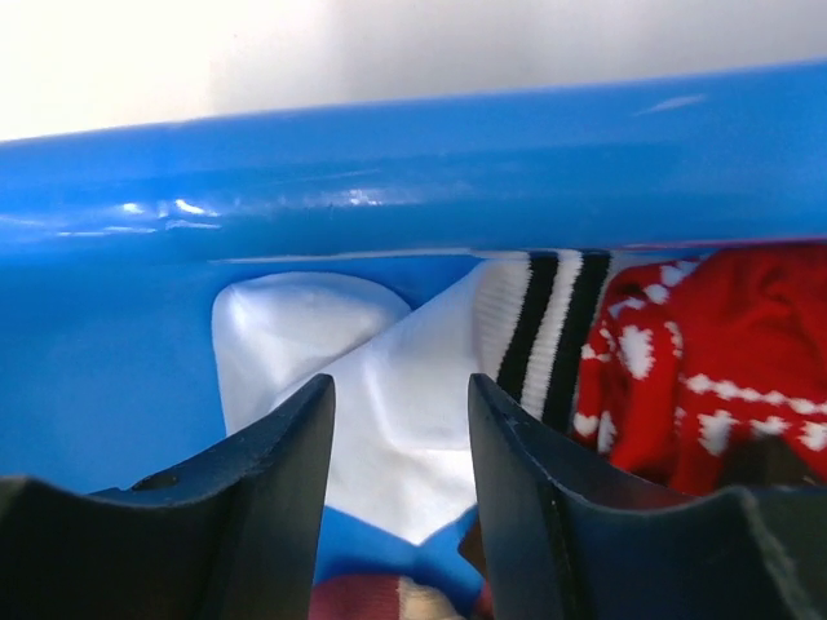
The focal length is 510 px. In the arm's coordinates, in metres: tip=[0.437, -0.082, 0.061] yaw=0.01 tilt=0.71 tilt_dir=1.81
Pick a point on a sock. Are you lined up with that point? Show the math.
Sock: at (282, 326)
Going straight down, the gripper lands at: (417, 358)
Offset right in the image ≈ -0.050 m
Offset up in the image ≈ 0.008 m
Image right, in the arm's axes = (cos(yaw), sin(yaw)) = (cos(0.01), sin(0.01)) = (1.000, 0.010)
Image up, in the arm's axes = (-sin(yaw), cos(yaw)) = (-0.010, 1.000)
Move = offset right * image right + offset up * image up = -0.050 * (1.000, 0.010) + 0.008 * (-0.010, 1.000) = (-0.050, 0.007) m
New position = tip + move = (0.437, -0.082) + (-0.050, 0.007) = (0.387, -0.075) m
Length of the move = sqrt((-0.050)^2 + 0.007^2) = 0.050 m
Lined up (within 0.02 m)? 0.050 >= 0.02, so no
